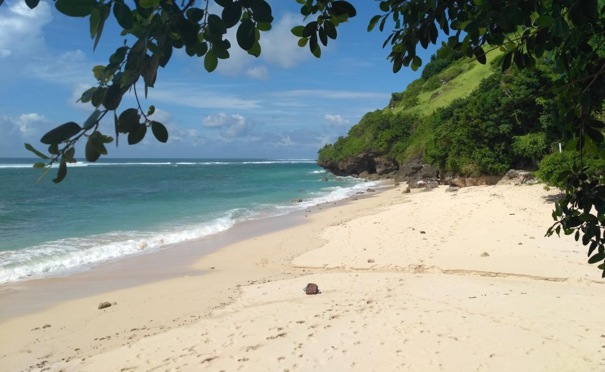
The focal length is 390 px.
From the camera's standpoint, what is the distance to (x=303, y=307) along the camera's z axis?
5.79 metres

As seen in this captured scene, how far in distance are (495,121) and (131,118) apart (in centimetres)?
2060

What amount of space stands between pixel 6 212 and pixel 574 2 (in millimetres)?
23356

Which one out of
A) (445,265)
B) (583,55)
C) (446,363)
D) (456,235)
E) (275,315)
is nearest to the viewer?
(583,55)

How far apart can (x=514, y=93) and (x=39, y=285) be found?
18638 mm

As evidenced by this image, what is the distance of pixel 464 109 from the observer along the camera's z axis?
2236 centimetres

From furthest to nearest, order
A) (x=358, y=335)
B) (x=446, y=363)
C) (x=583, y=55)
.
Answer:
(x=358, y=335)
(x=446, y=363)
(x=583, y=55)

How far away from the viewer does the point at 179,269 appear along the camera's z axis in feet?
31.3

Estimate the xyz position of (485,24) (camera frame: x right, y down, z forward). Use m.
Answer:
(0.92, -0.81, 1.96)

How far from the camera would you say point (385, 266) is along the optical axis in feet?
26.5

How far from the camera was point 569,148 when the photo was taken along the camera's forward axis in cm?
190

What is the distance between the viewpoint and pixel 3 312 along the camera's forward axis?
698 centimetres

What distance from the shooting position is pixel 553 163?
1196 cm

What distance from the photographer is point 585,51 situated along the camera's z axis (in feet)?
6.86

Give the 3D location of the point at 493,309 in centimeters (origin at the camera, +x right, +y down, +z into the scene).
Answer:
(252, 164, 516)

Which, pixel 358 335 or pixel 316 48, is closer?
pixel 316 48

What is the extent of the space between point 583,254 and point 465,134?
45.6 ft

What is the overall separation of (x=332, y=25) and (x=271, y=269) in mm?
7822

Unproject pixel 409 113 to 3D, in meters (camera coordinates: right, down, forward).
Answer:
(10.83, -7.39, 39.66)

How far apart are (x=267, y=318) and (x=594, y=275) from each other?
5.27 m

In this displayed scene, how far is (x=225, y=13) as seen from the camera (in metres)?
1.08

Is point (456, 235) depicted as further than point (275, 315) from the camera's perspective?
Yes
